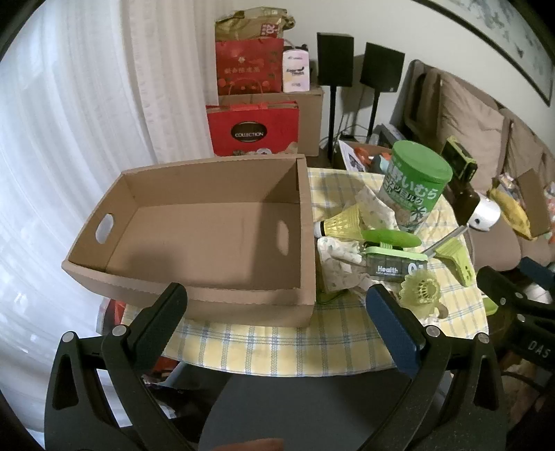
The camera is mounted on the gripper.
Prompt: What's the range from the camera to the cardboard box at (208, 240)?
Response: About 0.337 metres

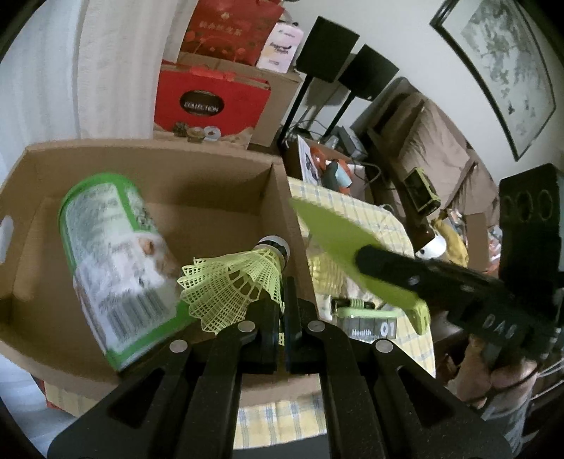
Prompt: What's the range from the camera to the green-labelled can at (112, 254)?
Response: About 0.111 metres

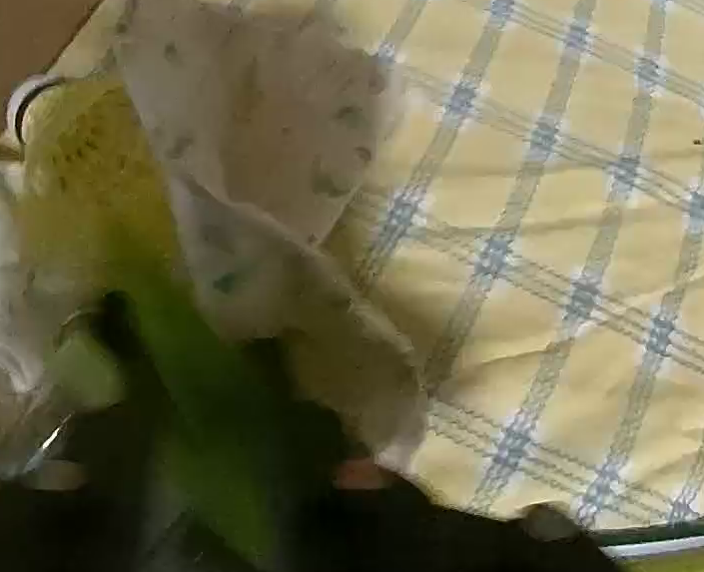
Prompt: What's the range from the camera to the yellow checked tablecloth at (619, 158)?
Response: About 0.184 metres

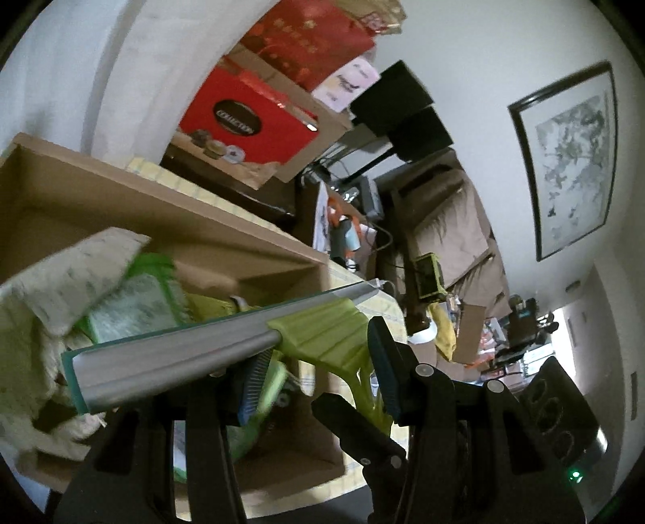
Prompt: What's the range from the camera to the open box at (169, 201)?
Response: About 0.166 metres

